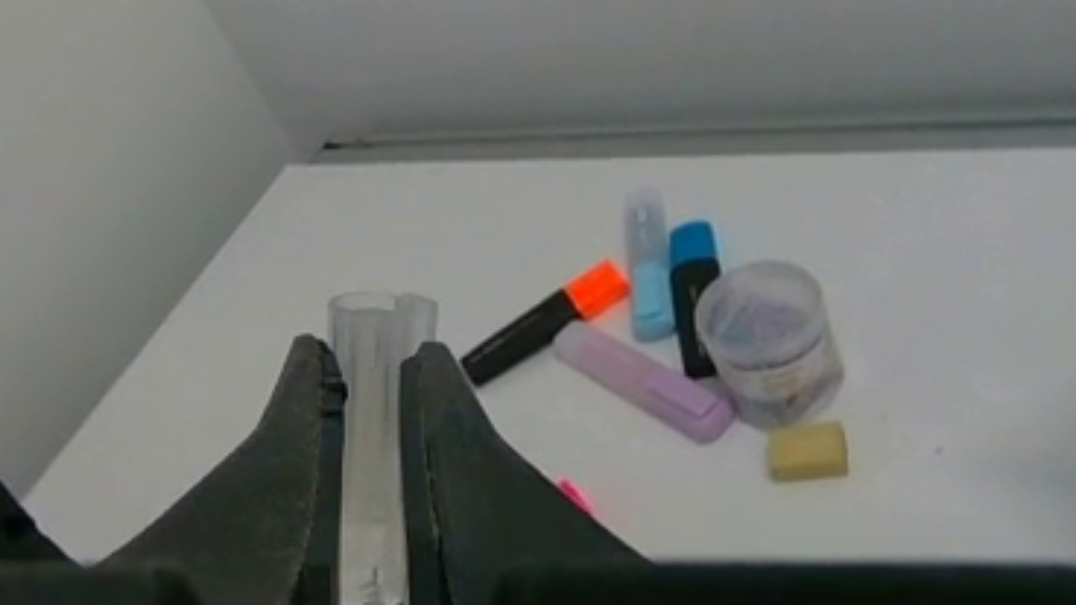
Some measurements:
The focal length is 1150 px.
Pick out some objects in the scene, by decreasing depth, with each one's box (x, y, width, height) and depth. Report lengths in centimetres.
1. light blue marker: [626, 190, 49, 152], 68.1 cm
2. black orange marker: [462, 260, 167, 126], 65.7 cm
3. purple marker: [553, 321, 181, 123], 57.9 cm
4. clear plastic cup: [696, 263, 146, 164], 52.9 cm
5. yellow sponge block: [766, 421, 82, 61], 50.8 cm

